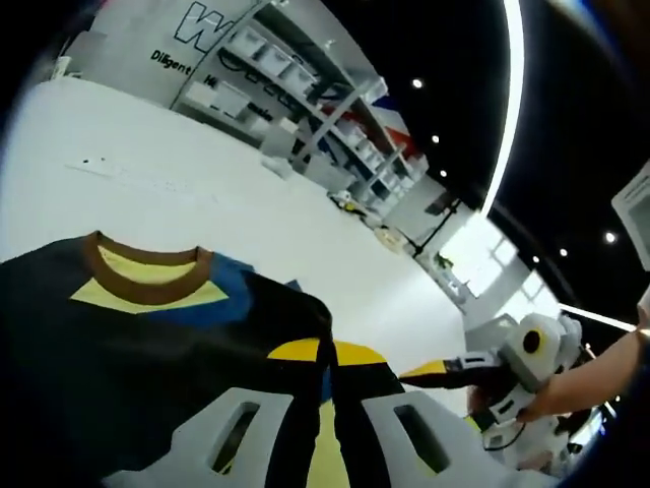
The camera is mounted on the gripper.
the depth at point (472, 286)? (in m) 4.48
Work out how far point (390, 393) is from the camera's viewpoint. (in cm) 6
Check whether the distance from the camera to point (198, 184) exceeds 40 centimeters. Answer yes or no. No.
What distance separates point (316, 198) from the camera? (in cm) 90
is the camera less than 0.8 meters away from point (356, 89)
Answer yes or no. No.
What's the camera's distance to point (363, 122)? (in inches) 119
